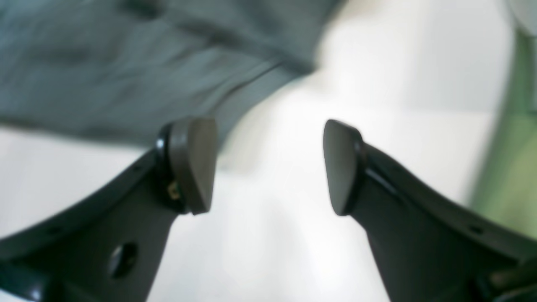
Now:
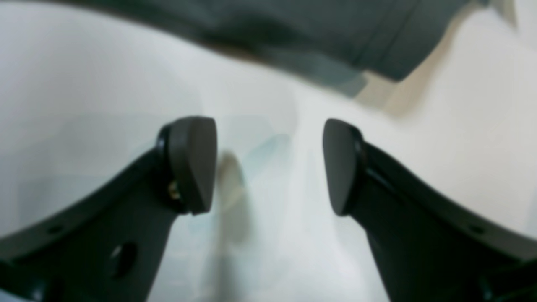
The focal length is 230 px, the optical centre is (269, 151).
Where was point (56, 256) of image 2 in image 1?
on the gripper
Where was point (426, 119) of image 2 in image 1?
[263, 173]
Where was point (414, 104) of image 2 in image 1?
[252, 163]
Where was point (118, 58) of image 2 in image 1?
[6, 161]
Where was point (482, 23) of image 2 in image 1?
[296, 99]
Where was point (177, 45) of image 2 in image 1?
[53, 146]
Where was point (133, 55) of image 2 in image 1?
[18, 157]
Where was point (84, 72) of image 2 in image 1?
out of view
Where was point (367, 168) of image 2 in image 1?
on the gripper
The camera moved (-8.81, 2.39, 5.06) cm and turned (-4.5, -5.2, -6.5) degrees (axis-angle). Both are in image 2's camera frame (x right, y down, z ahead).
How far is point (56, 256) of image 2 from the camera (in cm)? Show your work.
Same point in image 1: it moves with the camera, so can't triangulate
Estimated depth ≈ 4.5 cm
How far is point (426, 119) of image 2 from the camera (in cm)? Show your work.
Same point in image 1: (263, 173)
Lens distortion: small
With the camera's turn undone = (263, 173) rotated by (4.5, 5.2, 6.5) degrees = (282, 155)
Parallax in x = 282 − 426 = -144 px
Pixels from centre = 282 − 269 = 13 px
Depth = (focal length × move right − pixels from centre × move ahead) ÷ parallax = (230 × (-8.81) − 13 × 5.06) ÷ (-144) = (-2026.3 − 65.78) ÷ (-144) = -2092.08 ÷ (-144) = 14.5 cm
